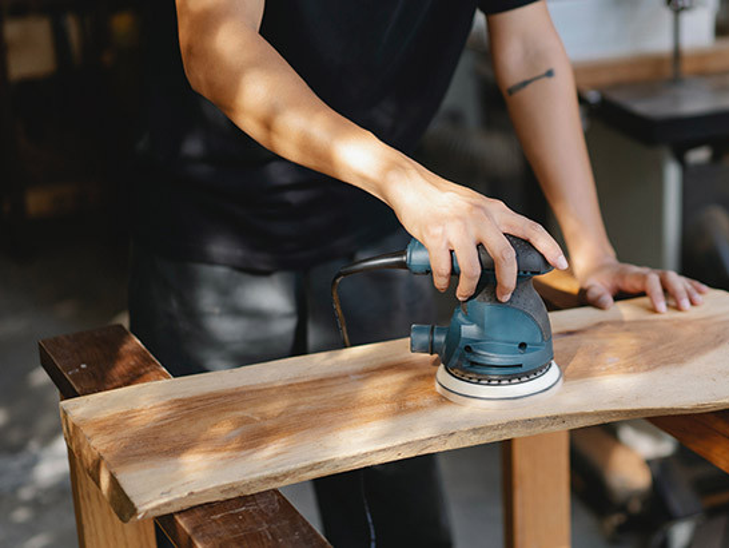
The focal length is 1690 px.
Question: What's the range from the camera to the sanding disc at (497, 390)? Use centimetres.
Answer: Depth: 170.8 centimetres.

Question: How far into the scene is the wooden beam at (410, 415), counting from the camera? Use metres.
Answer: Somewhere near 1.692 metres.

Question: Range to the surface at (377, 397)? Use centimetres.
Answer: Looks like 173.4 centimetres.

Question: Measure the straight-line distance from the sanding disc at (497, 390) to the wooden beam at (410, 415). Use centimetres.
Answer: Somewhere around 9.1 centimetres.

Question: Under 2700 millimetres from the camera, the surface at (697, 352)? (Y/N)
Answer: Y

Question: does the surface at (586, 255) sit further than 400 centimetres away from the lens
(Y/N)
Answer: N

